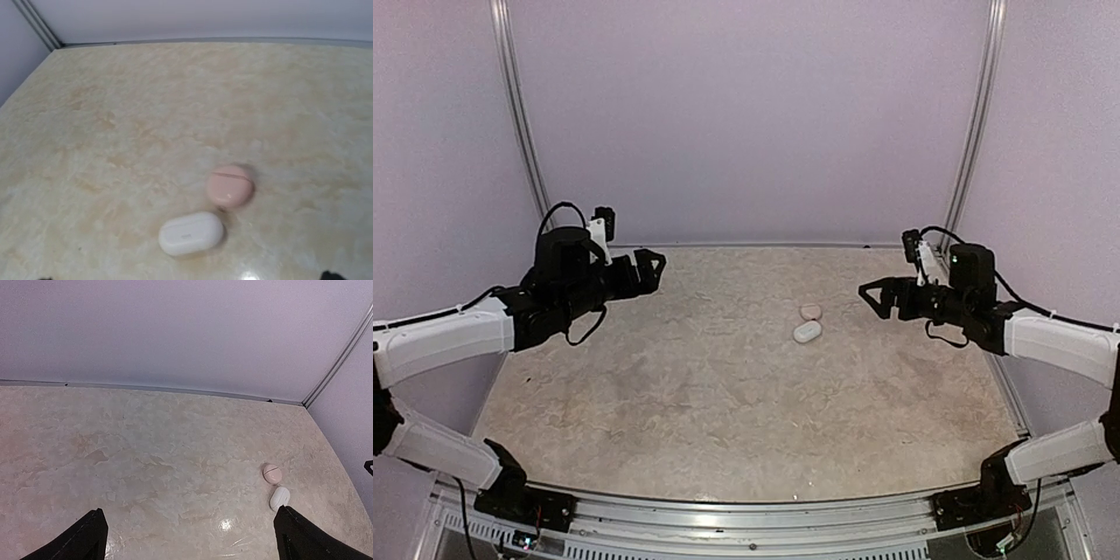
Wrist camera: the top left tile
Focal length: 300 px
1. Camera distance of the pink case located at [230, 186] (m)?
0.307
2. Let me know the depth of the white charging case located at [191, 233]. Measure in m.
0.282
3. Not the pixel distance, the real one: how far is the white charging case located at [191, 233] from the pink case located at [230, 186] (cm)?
6.4
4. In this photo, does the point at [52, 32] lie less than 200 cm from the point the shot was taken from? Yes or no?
yes
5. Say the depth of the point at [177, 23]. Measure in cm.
58.5
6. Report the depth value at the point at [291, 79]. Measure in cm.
39.5
